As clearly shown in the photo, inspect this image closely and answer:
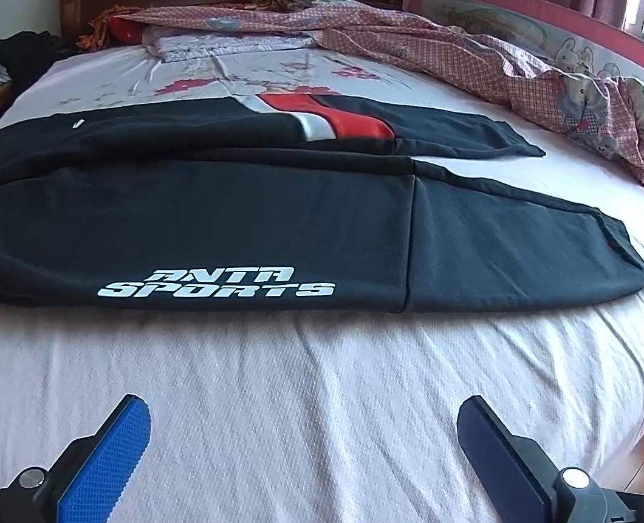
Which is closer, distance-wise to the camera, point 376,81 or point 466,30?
point 376,81

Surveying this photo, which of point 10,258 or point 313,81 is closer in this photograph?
point 10,258

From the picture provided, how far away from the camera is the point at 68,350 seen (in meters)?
0.191

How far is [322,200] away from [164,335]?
0.175 meters

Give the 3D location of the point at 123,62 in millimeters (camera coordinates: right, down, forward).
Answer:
(-522, -552, 809)

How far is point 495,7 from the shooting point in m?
1.335

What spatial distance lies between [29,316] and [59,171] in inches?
7.40

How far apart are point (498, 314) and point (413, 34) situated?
96.5 centimetres

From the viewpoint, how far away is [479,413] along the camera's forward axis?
92 mm

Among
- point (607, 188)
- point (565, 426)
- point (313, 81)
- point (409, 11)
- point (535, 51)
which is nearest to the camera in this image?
point (565, 426)

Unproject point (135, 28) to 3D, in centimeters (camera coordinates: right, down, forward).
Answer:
(-64.8, -86.0, 104.3)

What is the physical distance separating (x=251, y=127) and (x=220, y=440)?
308mm

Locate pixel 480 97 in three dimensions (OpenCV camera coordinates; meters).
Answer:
(0.361, -0.380, 0.747)

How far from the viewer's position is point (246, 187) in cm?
32.4

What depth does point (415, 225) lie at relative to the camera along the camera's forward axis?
0.308m

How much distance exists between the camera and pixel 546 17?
3.711ft

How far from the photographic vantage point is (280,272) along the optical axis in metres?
0.250

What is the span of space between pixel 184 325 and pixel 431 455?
16.5 centimetres

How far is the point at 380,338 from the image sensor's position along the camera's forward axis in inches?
9.14

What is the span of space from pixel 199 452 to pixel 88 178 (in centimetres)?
28.5

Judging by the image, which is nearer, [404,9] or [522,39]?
[522,39]

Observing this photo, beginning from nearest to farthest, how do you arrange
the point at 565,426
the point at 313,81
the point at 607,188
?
the point at 565,426 → the point at 607,188 → the point at 313,81

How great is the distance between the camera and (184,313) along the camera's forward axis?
0.228 m
